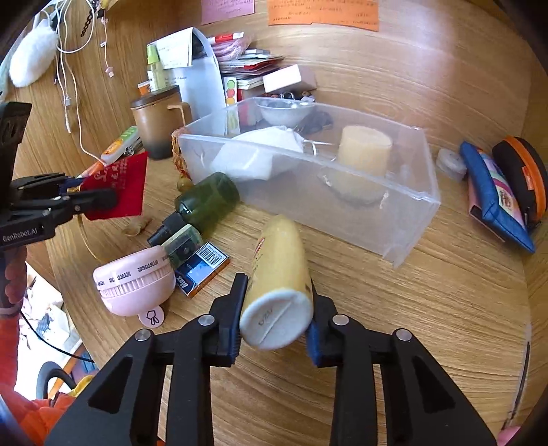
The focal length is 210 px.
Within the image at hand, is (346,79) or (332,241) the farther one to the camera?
(346,79)

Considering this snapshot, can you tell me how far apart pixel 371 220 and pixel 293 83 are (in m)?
0.275

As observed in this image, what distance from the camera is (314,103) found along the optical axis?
0.814 feet

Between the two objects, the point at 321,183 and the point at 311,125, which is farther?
the point at 311,125

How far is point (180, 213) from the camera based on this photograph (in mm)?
177

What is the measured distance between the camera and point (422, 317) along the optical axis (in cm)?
12.7

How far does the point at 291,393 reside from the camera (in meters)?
0.104

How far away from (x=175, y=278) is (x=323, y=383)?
0.137 m

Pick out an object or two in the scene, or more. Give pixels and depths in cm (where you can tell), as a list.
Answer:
- pink fan (133, 283): 11.1 cm
- orange-rimmed case (520, 178)
- green bottle (205, 202): 18.1 cm
- blue pouch (493, 198)
- yellow sunscreen bottle (279, 263): 9.6 cm

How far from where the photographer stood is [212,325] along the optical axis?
0.073 meters

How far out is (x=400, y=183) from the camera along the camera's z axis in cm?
23.4

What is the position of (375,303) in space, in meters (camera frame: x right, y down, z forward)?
(0.081, 0.058, 0.143)

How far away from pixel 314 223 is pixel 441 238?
150 millimetres

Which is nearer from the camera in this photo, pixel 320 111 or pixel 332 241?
pixel 332 241

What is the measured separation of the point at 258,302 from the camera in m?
0.078

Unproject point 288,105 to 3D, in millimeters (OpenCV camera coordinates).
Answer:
(27, -179, 272)

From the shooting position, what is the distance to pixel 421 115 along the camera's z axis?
266mm

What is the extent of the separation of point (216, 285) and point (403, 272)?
0.529 feet
